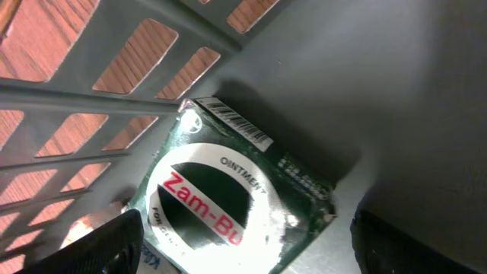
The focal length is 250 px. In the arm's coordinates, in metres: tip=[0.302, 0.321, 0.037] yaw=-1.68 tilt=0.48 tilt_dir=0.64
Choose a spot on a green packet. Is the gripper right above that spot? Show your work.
Green packet: at (233, 205)
Spot straight below the gripper: (243, 224)
Offset right in the image ≈ -0.001 m
Offset up in the image ≈ 0.011 m
Image right, in the arm's axes = (cos(yaw), sin(yaw)) = (cos(-1.68), sin(-1.68)) = (-0.109, -0.994)
Image up, in the arm's axes = (-sin(yaw), cos(yaw)) = (0.994, -0.109)
Move = offset right × image right + offset up × image up = -0.001 × (-0.109, -0.994) + 0.011 × (0.994, -0.109) = (0.011, 0.000) m
Target = tip + move = (0.302, 0.321) + (0.011, 0.000) = (0.313, 0.321) m
Length of the move = √(0.011² + 0.000²) = 0.011 m
Lined up (within 0.02 m)? 0.011 < 0.02, so yes
